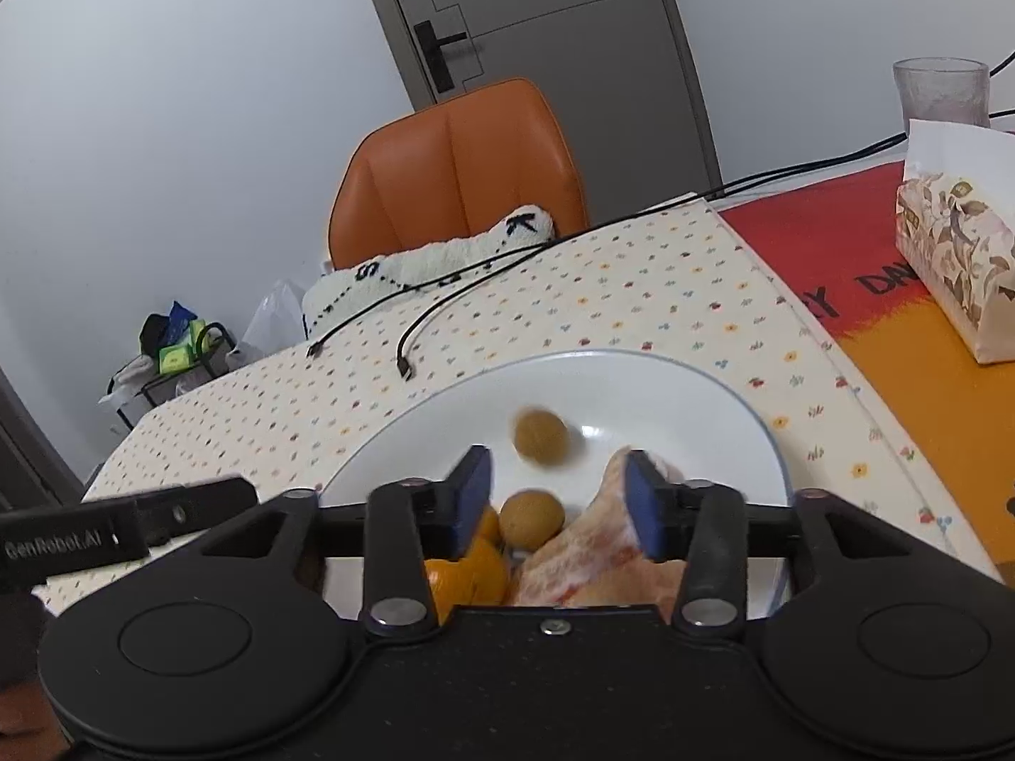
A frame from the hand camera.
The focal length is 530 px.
> Checking: how far is the white plate from my camera right now?
23.2 cm.
> Is the breadth of the brown kiwi-like fruit at [541, 439] smaller than 1.3 cm? (yes/no)
No.
